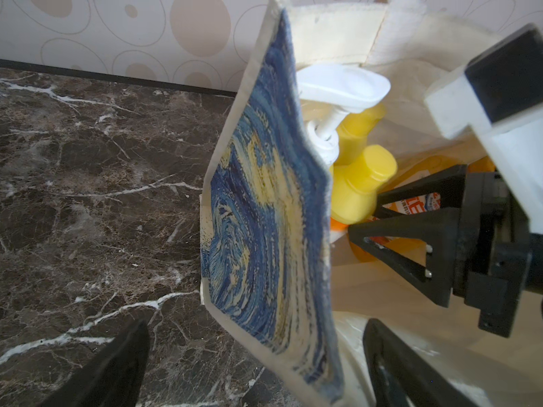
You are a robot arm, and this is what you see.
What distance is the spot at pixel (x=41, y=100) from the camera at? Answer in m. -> Approximately 0.342 m.
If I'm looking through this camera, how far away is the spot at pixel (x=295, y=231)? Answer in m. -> Depth: 0.096 m.
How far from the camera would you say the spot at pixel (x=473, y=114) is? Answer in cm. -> Close to 12.4 cm.
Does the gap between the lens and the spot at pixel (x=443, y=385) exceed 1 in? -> yes
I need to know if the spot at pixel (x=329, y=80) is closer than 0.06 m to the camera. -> no
